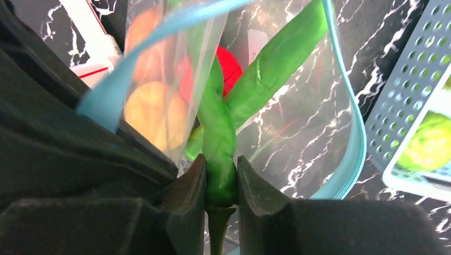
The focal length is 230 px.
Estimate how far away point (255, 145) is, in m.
0.329
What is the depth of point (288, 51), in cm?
13.4
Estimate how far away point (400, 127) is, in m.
0.238
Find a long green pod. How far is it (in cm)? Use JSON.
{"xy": [285, 52], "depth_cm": 13.5}
